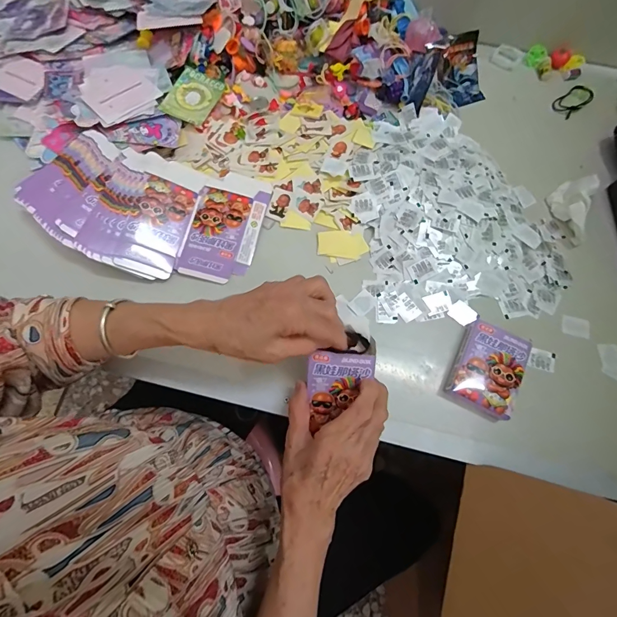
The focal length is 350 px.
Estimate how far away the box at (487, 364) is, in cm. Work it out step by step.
Opposite edges: (504, 330), (474, 407)
True size ≈ 9.3 cm
Apparent size = sqrt((504 - 474)^2 + (407 - 330)^2) = 83 px
Depth = focal length * true size / apparent size = 350 * 9.3 / 83 = 39.2 cm
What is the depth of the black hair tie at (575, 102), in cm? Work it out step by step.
Opposite edges: (556, 112), (589, 88)
True size ≈ 6.1 cm
Apparent size = sqrt((589 - 556)^2 + (112 - 88)^2) = 41 px
Depth = focal length * true size / apparent size = 350 * 6.1 / 41 = 52.1 cm
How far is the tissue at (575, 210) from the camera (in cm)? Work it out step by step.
Opposite edges: (594, 174), (572, 246)
True size ≈ 9.7 cm
Apparent size = sqrt((594 - 572)^2 + (246 - 174)^2) = 75 px
Depth = focal length * true size / apparent size = 350 * 9.7 / 75 = 45.3 cm
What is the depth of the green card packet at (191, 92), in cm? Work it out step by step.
Opposite edges: (207, 75), (177, 118)
True size ≈ 7.4 cm
Apparent size = sqrt((207 - 177)^2 + (118 - 75)^2) = 52 px
Depth = focal length * true size / apparent size = 350 * 7.4 / 52 = 49.8 cm
